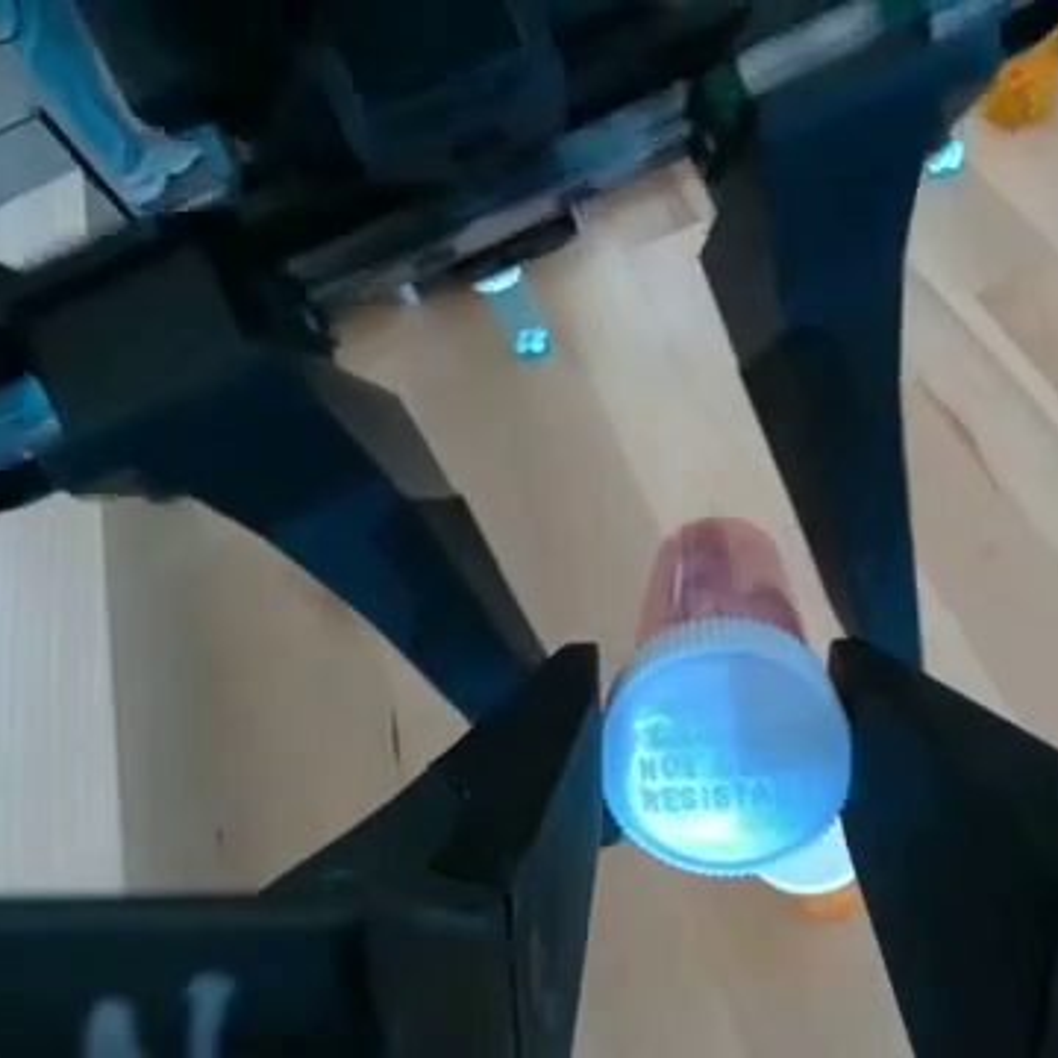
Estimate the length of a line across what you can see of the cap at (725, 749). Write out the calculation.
Actual size ≈ 2.9 cm
Edge pixels: (725, 618), (725, 874)
Size in the image = 874 − 618 = 256 px
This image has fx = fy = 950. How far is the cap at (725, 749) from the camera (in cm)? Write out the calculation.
Distance from the camera = focal length × actual size / size in the image = 950 × 2.9 / 256 = 10.8 cm
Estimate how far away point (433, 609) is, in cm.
12.1
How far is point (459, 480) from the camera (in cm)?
49.9
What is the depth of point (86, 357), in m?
0.105
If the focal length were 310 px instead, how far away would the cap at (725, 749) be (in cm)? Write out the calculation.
Distance from the camera = focal length × actual size / size in the image = 310 × 2.9 / 256 = 3.5 cm
